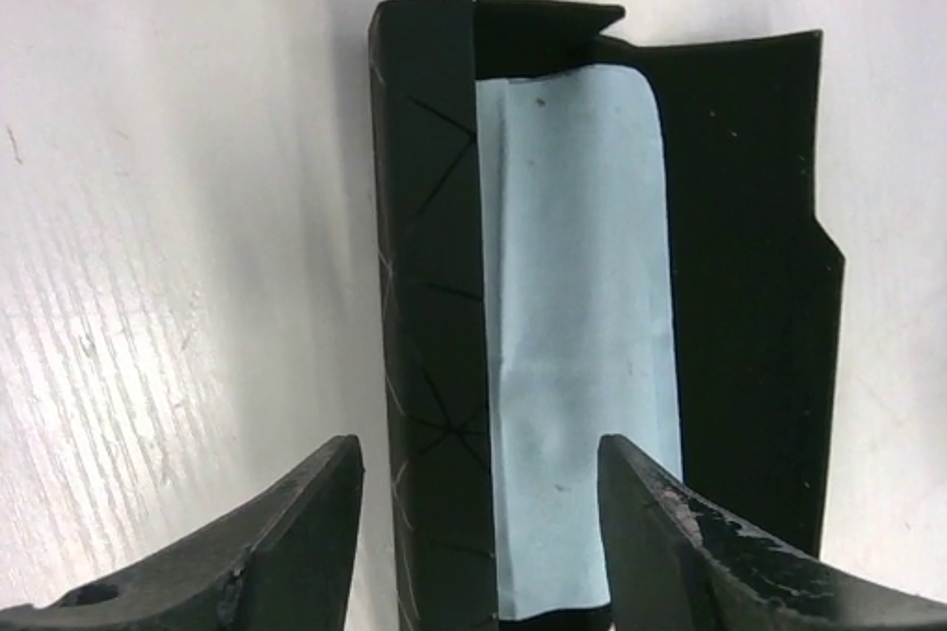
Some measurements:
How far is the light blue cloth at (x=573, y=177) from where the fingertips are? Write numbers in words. Three inches.
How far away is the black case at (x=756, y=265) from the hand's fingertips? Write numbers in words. Four inches.
